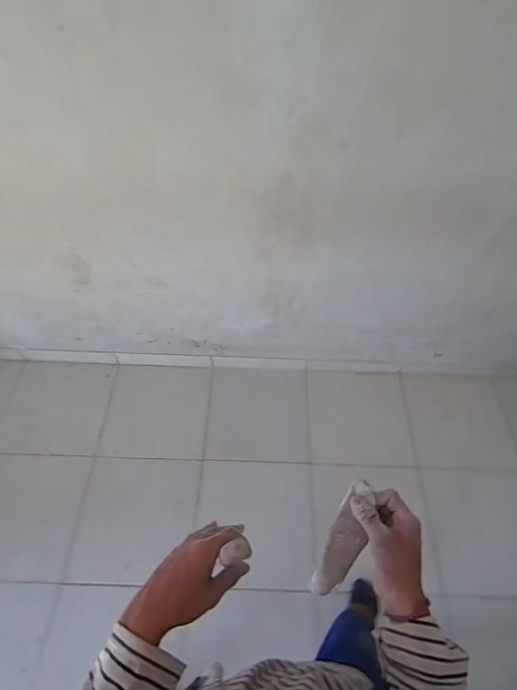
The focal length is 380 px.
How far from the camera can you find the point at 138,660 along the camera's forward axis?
34.7 centimetres

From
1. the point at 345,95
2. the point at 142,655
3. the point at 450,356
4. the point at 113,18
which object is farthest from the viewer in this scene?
the point at 450,356

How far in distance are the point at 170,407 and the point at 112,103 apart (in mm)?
1078

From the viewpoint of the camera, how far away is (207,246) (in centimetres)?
110.5

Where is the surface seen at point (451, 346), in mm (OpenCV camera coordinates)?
(765, 8, 1527)

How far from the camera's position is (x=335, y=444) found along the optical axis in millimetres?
1496

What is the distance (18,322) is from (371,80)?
1.432m

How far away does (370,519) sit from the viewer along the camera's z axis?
0.446 meters

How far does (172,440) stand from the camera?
58.83 inches

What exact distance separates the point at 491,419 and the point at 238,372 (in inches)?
42.18

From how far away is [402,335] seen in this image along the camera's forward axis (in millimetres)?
1507

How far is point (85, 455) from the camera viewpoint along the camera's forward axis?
1.454 m

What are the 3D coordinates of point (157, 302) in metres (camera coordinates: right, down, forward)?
(-0.359, -0.151, 1.371)

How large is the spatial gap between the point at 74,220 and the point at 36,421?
908mm

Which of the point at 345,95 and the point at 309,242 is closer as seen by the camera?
the point at 345,95

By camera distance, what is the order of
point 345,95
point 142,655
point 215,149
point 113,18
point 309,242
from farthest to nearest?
point 309,242 → point 215,149 → point 345,95 → point 113,18 → point 142,655

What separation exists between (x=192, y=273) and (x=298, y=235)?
36.1 cm

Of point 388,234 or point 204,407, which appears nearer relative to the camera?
point 388,234

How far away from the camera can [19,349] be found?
162.3 cm

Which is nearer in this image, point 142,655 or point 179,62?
point 142,655

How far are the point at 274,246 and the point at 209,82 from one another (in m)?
0.431

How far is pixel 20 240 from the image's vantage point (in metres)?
1.163

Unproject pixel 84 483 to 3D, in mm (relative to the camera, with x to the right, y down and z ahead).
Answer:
(-632, 501, 1398)
